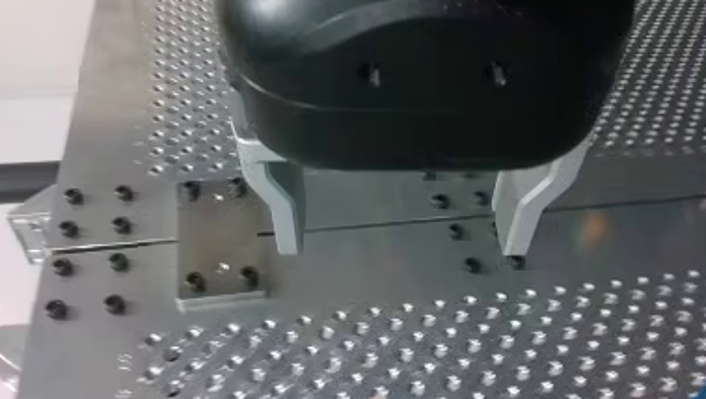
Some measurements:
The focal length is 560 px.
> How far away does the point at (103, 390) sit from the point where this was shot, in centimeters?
27.7
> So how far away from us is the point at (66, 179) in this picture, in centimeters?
38.0
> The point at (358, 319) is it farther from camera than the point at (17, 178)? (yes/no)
No
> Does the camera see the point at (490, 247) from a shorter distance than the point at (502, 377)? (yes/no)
No
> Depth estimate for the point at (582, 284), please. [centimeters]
35.7
